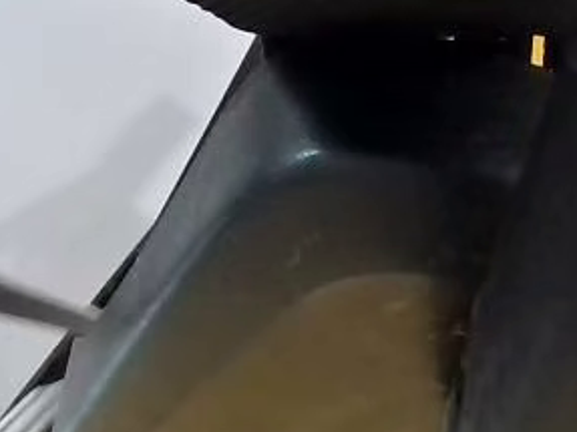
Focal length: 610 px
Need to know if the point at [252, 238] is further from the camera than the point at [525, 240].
Yes
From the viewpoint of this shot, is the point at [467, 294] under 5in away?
Yes
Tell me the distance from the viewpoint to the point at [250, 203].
Approx. 3.5in
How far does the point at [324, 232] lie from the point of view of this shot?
Approx. 3.5in
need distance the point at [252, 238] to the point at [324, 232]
Approx. 0.4in
